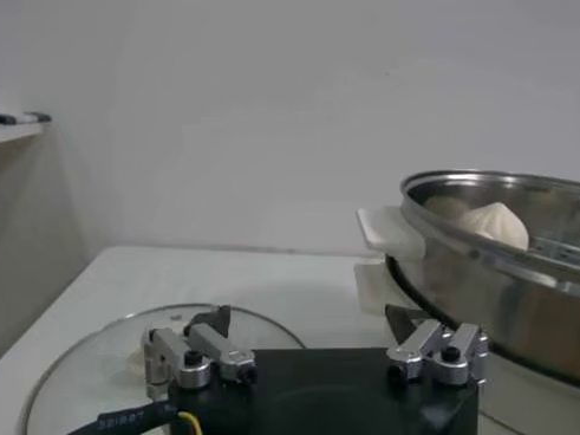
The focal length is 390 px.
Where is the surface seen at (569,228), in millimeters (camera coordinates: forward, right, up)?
(441, 321, -13)

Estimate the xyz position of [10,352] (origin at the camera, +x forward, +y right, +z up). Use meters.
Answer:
(0.425, -0.311, -0.150)

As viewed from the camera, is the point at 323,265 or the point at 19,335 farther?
the point at 19,335

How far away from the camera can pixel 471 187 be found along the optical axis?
0.451 m

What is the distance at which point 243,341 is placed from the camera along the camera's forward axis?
472 mm

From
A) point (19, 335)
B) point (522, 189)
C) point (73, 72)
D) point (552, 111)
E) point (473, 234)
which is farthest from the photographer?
point (19, 335)

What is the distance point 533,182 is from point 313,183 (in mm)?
336

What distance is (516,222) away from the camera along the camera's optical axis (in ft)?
1.313

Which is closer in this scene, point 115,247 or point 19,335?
point 115,247

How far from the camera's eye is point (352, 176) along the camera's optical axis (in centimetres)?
68.0

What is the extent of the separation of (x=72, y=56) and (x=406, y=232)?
0.573 metres

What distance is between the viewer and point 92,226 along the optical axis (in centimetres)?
68.7

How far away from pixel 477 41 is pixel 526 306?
0.528 metres

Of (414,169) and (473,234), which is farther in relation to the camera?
(414,169)

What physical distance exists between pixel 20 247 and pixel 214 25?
0.518m

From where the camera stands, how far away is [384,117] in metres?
0.648

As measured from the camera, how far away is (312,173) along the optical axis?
67.5cm

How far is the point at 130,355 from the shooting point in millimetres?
435

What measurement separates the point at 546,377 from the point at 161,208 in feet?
1.973

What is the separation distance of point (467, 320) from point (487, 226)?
165 millimetres

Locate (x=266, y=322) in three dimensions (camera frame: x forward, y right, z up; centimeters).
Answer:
(51.1, -3.1, -13.8)

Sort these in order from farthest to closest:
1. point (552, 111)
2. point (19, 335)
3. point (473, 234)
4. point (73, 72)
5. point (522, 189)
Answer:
point (19, 335), point (552, 111), point (73, 72), point (522, 189), point (473, 234)

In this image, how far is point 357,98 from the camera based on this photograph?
0.635 meters
